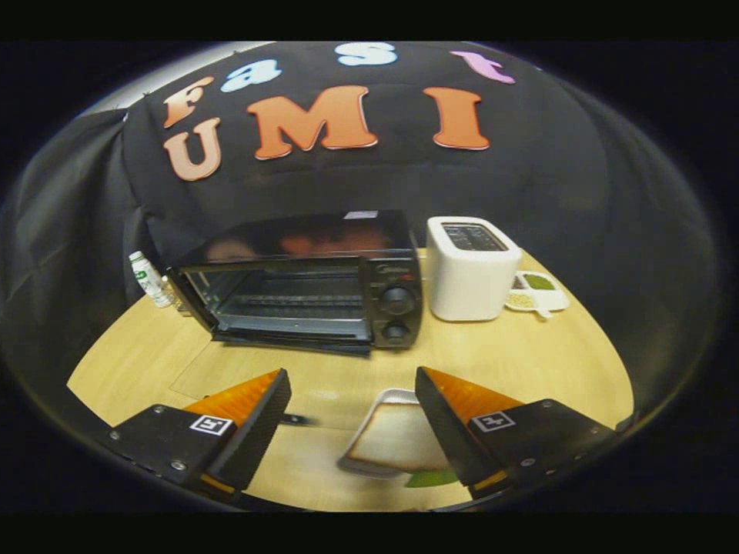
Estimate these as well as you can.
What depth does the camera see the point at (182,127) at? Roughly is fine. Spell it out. Five hundred ten millimetres.
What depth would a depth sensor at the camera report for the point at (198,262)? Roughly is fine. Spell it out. Three hundred four millimetres.
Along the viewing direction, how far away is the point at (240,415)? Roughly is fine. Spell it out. Eighty-four millimetres.
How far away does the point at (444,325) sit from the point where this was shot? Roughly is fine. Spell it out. Four hundred three millimetres.
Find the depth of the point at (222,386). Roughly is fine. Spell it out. Three hundred twenty-one millimetres.
